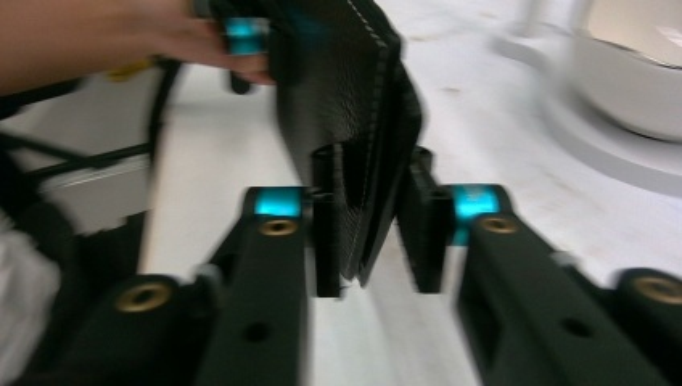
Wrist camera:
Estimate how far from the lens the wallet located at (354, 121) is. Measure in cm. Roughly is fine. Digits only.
10
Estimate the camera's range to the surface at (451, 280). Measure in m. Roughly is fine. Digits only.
0.18
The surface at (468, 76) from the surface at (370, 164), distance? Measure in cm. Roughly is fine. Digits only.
26
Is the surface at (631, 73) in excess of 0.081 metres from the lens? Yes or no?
yes
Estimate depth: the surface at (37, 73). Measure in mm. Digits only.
299
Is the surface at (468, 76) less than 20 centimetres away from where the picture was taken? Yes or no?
no
